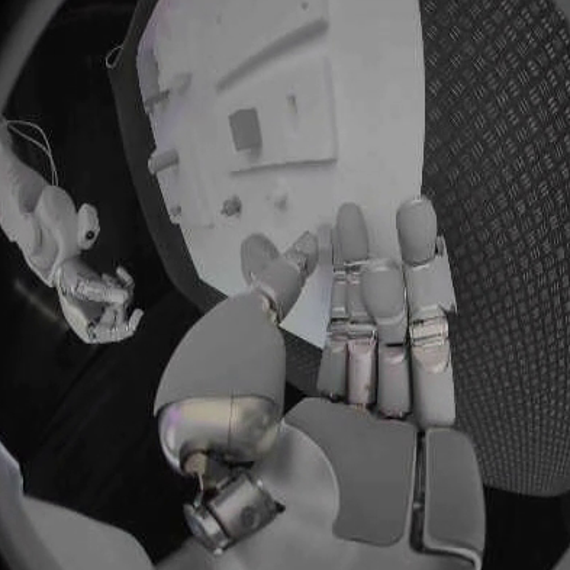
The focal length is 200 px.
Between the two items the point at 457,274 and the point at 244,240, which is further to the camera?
the point at 244,240

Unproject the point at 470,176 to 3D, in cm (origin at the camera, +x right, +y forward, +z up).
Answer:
(9.4, 6.7, 4.7)

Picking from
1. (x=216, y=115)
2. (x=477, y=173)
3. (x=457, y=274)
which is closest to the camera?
(x=477, y=173)

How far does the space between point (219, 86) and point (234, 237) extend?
0.434 feet

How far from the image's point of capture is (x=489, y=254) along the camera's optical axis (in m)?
0.074

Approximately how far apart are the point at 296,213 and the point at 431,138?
104mm

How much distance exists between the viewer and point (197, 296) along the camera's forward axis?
0.541 m

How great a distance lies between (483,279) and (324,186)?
0.116 meters

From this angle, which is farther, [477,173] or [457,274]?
[457,274]

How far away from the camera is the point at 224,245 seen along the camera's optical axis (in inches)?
10.36

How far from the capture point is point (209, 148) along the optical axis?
7.20 inches

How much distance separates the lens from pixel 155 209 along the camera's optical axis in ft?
1.473

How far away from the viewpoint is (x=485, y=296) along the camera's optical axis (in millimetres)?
84

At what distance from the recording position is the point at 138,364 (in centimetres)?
98.7

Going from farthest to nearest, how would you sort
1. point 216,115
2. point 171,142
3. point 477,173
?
point 171,142
point 216,115
point 477,173

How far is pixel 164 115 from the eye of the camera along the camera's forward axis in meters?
0.217

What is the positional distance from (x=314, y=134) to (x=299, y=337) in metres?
0.188

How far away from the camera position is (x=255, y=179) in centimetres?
16.3

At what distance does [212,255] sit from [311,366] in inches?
7.95

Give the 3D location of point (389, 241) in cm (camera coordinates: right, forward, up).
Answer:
(6.8, 11.6, 2.3)

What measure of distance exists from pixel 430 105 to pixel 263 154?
114mm

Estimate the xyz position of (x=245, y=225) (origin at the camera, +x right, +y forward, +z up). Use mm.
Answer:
(-42, 205, 50)

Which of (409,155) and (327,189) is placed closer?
(409,155)
